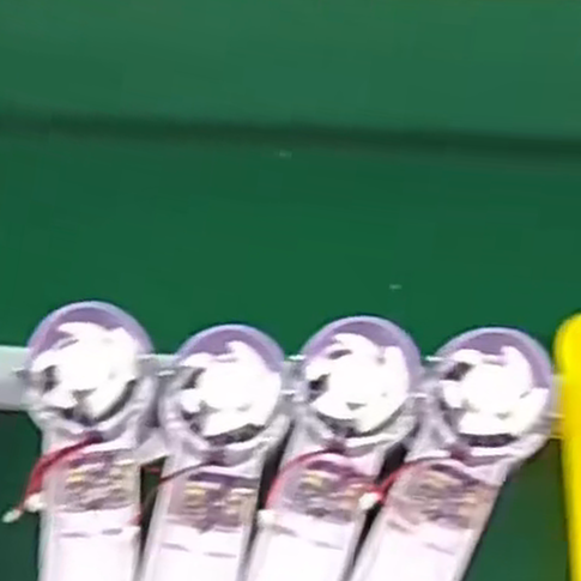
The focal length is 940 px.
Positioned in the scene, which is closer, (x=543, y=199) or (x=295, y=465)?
(x=295, y=465)

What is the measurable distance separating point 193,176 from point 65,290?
19.6 cm

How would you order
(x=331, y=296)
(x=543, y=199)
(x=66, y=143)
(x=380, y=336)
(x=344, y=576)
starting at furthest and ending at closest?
(x=543, y=199)
(x=331, y=296)
(x=66, y=143)
(x=380, y=336)
(x=344, y=576)

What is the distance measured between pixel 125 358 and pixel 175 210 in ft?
2.070

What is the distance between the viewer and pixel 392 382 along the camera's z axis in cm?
46.4

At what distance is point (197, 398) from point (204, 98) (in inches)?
28.11

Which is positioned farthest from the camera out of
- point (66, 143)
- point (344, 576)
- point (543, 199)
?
point (543, 199)

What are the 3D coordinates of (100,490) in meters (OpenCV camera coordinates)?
(-0.090, 0.095, 0.443)

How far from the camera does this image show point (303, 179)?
113.0 cm

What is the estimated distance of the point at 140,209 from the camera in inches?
41.67

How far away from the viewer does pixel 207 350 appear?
471 millimetres

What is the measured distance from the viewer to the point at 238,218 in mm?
1111

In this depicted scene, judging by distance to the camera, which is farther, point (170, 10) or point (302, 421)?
point (170, 10)

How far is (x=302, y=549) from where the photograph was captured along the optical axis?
437mm

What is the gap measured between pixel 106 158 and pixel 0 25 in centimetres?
17.4

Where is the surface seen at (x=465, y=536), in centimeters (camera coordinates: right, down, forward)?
(8.1, 11.4, 43.4)

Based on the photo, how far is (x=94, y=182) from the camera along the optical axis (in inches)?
40.54

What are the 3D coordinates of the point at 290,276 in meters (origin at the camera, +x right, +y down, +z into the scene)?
(0.000, -0.016, 1.147)

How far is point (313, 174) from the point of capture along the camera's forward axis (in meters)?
1.128

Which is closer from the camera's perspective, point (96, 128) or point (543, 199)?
point (96, 128)

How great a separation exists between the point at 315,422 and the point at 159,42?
0.700 meters

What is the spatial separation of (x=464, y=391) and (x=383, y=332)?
0.049m

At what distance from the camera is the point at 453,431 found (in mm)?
466
